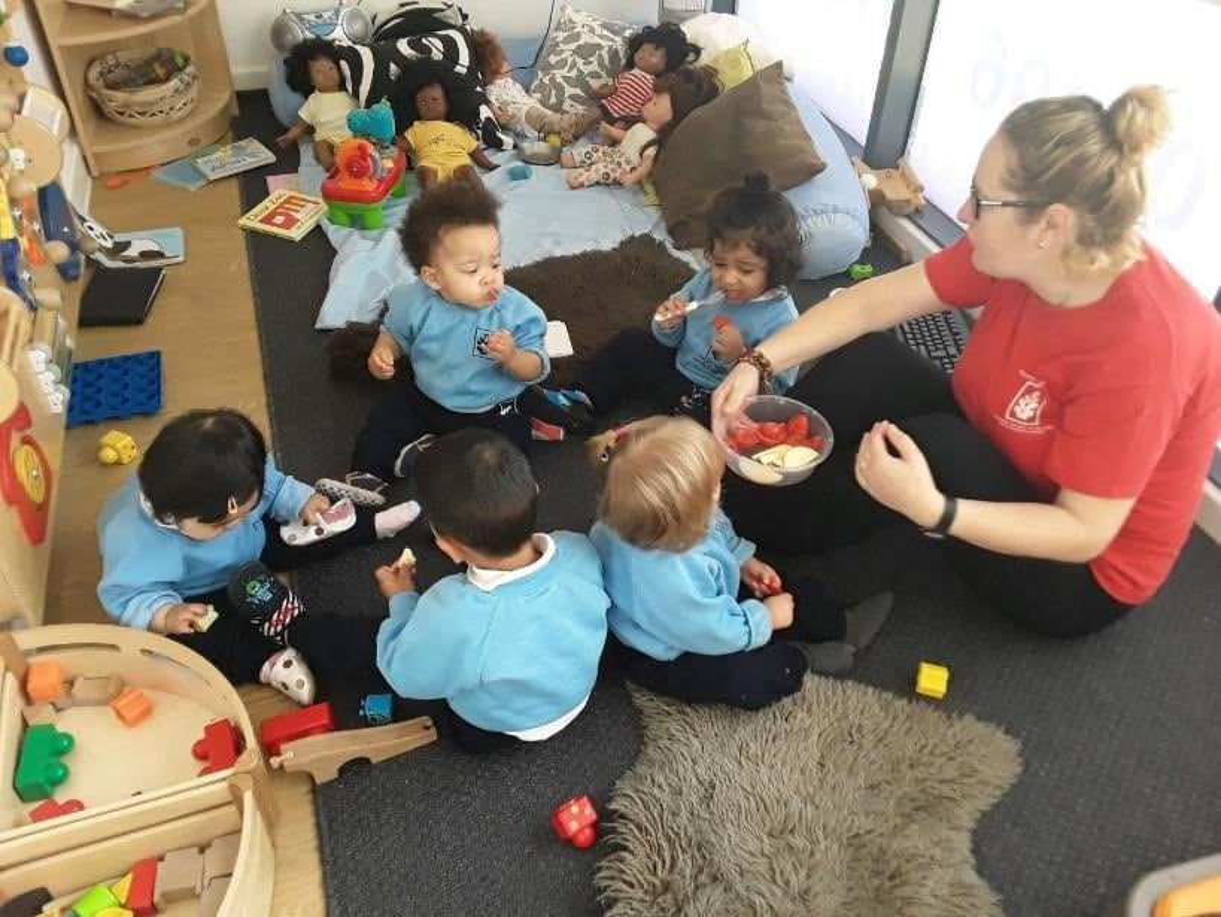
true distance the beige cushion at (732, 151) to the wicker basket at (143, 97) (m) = 1.44
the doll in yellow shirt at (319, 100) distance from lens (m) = 3.57
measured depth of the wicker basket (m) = 3.44
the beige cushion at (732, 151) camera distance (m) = 3.24
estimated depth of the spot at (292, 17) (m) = 3.66
